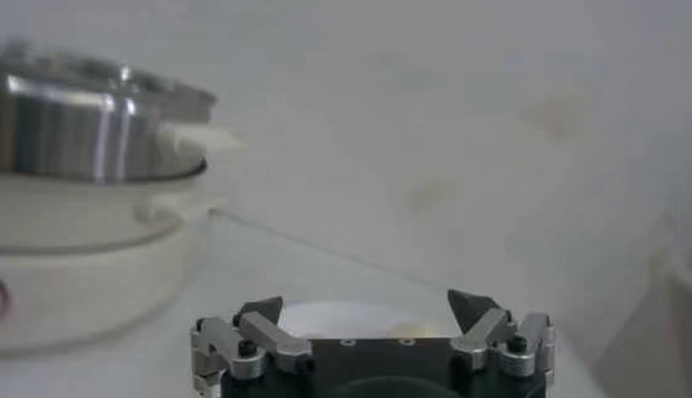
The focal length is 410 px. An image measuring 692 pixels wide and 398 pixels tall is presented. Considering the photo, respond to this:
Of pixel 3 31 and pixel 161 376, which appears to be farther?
pixel 3 31

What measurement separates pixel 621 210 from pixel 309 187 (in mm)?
473

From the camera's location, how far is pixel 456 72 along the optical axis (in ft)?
1.987

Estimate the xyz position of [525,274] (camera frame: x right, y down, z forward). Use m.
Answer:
(0.279, 0.118, 0.629)

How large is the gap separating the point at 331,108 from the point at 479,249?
323mm

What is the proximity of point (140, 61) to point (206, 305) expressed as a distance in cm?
49.8

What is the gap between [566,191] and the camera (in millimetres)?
600

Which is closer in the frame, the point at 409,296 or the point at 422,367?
the point at 422,367

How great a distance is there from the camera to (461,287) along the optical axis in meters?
0.652

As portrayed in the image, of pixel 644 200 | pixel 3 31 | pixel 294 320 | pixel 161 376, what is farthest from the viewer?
pixel 3 31

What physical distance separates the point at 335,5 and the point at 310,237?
0.368 metres

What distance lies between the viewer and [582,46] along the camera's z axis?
22.31 inches

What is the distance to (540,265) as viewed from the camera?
0.623 meters

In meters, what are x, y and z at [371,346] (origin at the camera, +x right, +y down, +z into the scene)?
(0.010, 0.058, 0.159)

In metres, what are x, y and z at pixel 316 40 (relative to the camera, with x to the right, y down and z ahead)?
(-0.045, -0.248, 0.643)

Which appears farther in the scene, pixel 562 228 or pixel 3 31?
pixel 3 31

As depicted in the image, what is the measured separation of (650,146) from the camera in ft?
1.865

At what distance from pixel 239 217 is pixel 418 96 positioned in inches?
13.15

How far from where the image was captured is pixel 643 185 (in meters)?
0.577

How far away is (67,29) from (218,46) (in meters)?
0.291

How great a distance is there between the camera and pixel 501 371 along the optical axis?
145 mm

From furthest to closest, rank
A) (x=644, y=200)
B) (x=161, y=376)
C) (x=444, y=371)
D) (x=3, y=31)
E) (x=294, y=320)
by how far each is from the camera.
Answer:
(x=3, y=31) > (x=644, y=200) > (x=294, y=320) > (x=161, y=376) > (x=444, y=371)

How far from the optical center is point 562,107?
584mm
